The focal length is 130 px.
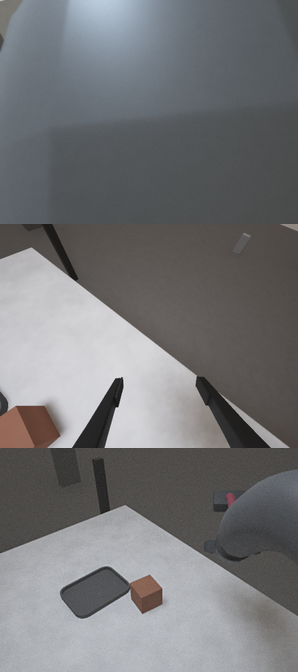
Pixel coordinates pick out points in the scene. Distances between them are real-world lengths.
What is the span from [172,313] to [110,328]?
3.808ft

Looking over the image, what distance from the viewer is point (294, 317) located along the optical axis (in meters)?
1.47

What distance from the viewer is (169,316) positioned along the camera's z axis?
135.0 centimetres

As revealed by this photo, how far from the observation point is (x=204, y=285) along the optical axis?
1614mm

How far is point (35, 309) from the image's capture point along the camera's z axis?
0.933 ft

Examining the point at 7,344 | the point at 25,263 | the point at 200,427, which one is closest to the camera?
the point at 200,427

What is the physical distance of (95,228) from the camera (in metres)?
2.04

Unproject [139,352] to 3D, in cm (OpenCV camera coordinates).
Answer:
(-1.8, 3.3, 25.4)

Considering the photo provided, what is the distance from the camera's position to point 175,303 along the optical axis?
143.7cm

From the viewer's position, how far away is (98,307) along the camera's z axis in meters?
0.30

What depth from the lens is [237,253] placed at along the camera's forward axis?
2009mm

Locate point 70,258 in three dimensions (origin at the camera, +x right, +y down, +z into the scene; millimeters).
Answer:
(-986, -968, 1659)

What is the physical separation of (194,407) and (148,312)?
3.923 feet

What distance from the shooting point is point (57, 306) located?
0.956 ft

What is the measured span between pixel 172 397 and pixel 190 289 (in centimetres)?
157.7

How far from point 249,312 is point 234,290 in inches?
13.64

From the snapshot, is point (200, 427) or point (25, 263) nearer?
point (200, 427)

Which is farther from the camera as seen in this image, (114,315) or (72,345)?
(114,315)

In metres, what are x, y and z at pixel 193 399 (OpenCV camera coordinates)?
(0.076, 0.109, 0.222)

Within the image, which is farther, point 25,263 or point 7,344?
point 25,263

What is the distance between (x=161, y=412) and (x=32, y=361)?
9.47 inches

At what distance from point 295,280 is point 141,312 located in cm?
229.4

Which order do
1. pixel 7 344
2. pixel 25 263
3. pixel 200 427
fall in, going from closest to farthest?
pixel 200 427, pixel 7 344, pixel 25 263
